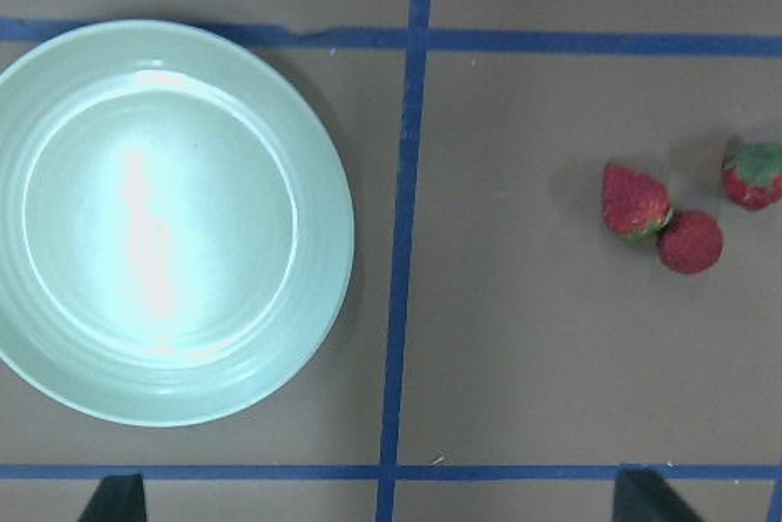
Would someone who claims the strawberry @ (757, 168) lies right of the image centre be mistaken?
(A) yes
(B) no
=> B
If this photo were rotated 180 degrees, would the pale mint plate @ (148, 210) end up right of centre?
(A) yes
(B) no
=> A
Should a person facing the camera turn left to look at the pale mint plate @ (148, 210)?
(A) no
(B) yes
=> A
